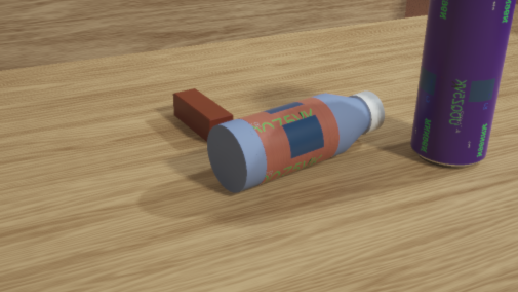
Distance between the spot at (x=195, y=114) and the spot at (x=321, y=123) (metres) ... 0.106 meters
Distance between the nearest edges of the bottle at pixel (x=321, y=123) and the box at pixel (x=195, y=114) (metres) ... 0.035 meters
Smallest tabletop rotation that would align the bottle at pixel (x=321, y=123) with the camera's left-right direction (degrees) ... 37°
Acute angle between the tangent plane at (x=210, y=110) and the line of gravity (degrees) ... 90°
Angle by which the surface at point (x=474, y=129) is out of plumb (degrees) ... 0°
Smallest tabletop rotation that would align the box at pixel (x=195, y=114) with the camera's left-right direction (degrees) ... 57°
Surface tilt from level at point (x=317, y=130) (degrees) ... 59°
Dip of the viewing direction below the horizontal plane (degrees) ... 27°
